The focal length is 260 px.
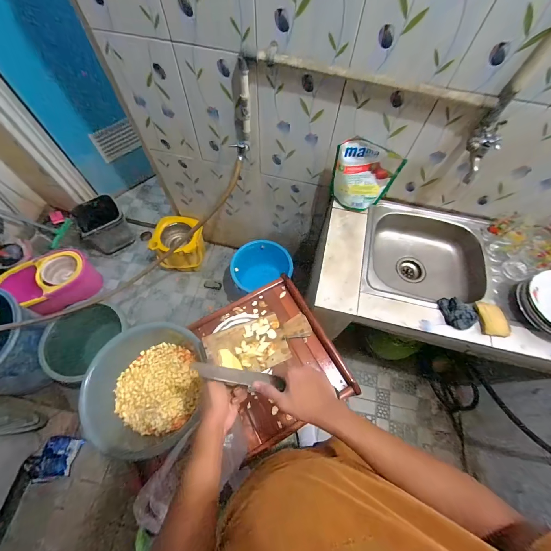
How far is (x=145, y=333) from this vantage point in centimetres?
73.9

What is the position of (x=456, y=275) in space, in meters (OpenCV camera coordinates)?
(0.654, -0.001, 0.954)

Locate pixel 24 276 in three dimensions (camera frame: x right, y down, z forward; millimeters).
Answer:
(-1287, 3, 1354)

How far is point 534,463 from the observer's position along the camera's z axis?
0.911 meters

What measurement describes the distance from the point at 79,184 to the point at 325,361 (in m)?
1.754

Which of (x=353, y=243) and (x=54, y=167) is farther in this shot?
(x=54, y=167)

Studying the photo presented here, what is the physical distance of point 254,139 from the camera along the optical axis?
3.042 feet

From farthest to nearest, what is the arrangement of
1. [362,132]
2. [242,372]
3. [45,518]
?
1. [45,518]
2. [362,132]
3. [242,372]

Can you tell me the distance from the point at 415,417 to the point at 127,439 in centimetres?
126.6

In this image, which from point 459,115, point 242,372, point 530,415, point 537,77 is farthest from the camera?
point 530,415

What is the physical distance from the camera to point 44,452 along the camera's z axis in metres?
1.100

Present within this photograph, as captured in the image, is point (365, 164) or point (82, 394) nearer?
point (82, 394)

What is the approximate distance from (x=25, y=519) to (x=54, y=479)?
0.431 feet

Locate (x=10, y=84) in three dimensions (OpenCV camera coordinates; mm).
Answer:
(-1150, -827, 1146)

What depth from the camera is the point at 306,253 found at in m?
1.388

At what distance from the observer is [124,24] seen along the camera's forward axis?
718 mm

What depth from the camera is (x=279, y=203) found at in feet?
3.931

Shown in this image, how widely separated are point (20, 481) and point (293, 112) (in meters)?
1.720

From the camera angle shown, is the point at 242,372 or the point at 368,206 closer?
the point at 242,372

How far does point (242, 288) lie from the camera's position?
129.1cm

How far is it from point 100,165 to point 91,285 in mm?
742

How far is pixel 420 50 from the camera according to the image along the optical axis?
60.0 cm

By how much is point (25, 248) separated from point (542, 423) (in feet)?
8.108
